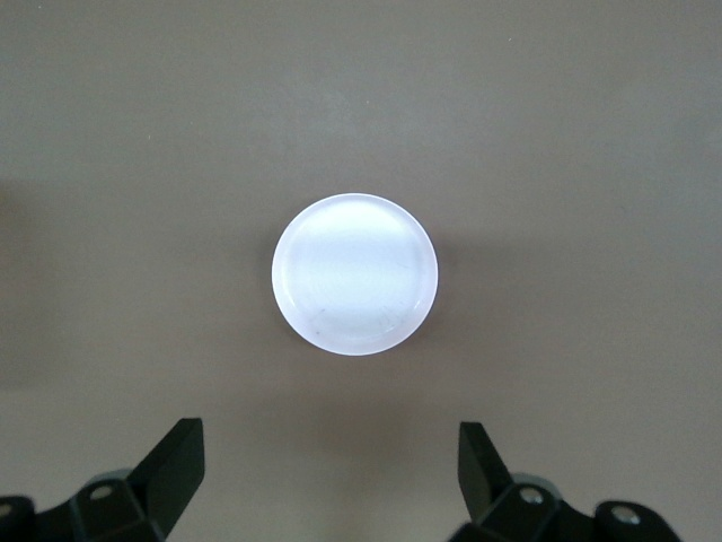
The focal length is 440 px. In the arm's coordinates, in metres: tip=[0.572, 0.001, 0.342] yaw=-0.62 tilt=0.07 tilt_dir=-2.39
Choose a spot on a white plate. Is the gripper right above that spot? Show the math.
White plate: at (354, 273)
Going straight down, the gripper lands at: (355, 269)
Error right in the image ≈ -0.002 m
Error up in the image ≈ -0.005 m
Image right, in the arm's axes = (cos(yaw), sin(yaw)) = (cos(-0.62), sin(-0.62)) = (0.814, -0.581)
Image up, in the arm's axes = (-sin(yaw), cos(yaw)) = (0.581, 0.814)
Move = error right * image right + error up * image up = -0.002 * (0.814, -0.581) + (-0.005) * (0.581, 0.814) = (-0.005, -0.003) m
Goal = tip + move = (0.572, 0.001) + (-0.005, -0.003) = (0.567, -0.002) m
Distance to move = sqrt((-0.005)^2 + (-0.003)^2) = 0.006 m
Lined up (within 0.02 m)? 0.006 < 0.02, so yes
